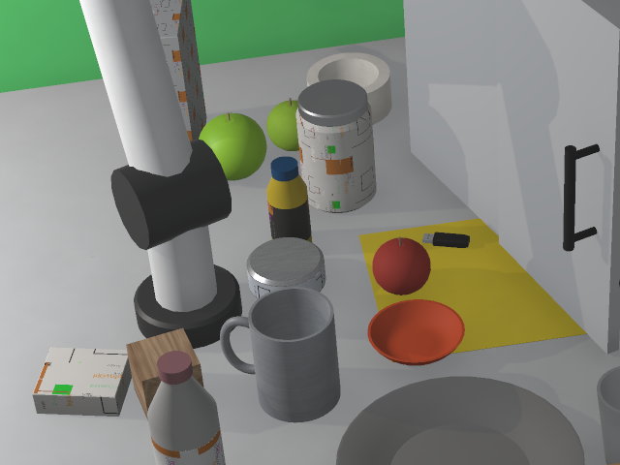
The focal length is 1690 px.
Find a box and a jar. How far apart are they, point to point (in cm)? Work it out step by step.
Box: at (83, 382), depth ≈ 171.8 cm
Jar: at (336, 145), depth ≈ 189.8 cm
Offset across the image ≈ 35.9 cm
Depth offset = 189.8 - 171.8 = 18.0 cm
Straight-line distance = √(offset across the image² + depth offset²) = √(35.9² + 18.0²) = 40.2 cm
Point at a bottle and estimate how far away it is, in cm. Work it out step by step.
Pixel: (183, 417)
Opposite edges: (147, 415), (216, 405)
Size in the image = √((216 - 147)² + (415 - 405)²) = 70 px
Actual size ≈ 6.2 cm
Depth = focal length × actual size / size in the image = 1690 × 6.2 / 70 = 149.7 cm
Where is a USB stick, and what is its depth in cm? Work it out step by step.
Pixel: (447, 239)
Opposite edges: (423, 238), (469, 241)
Size in the image = √((469 - 423)² + (241 - 238)²) = 46 px
Actual size ≈ 5.1 cm
Depth = focal length × actual size / size in the image = 1690 × 5.1 / 46 = 187.4 cm
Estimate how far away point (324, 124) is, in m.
1.89
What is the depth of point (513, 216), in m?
1.83
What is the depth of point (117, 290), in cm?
187.9
